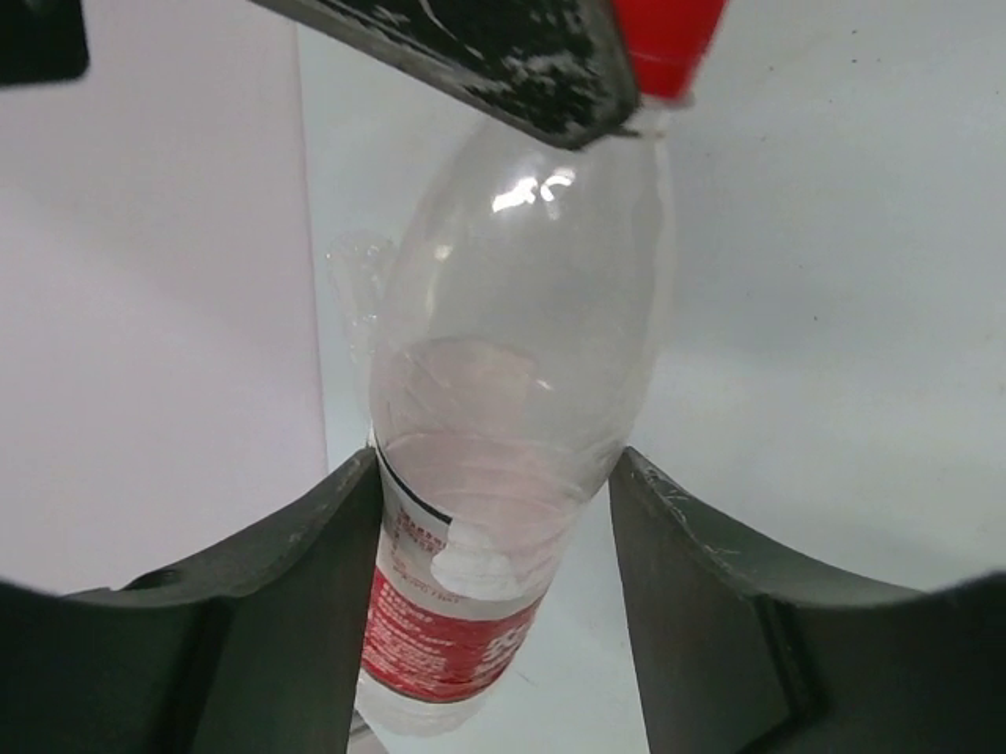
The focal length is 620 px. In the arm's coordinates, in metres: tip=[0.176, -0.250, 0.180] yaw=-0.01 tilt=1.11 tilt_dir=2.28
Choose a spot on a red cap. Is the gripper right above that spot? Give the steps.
Red cap: pixel (665, 32)
Going straight down, the gripper lands at: (836, 384)
Error right in the image ≈ 0.054 m, ignoring height (the point only appears left of the landing spot because of the viewpoint)
Error up in the image ≈ 0.078 m
Image right, in the arm's axes = (cos(yaw), sin(yaw)) = (cos(-0.01), sin(-0.01)) = (1.000, -0.010)
Image up, in the arm's axes = (-sin(yaw), cos(yaw)) = (0.010, 1.000)
Move = error right × image right + error up × image up = 0.054 × (1.000, -0.010) + 0.078 × (0.010, 1.000) = (0.055, 0.077) m
New position = tip + move = (0.176, -0.250) + (0.055, 0.077) = (0.231, -0.173) m
Length of the move = √(0.055² + 0.077²) = 0.095 m
Lined up (within 0.02 m)? 0.095 ≥ 0.02, so no
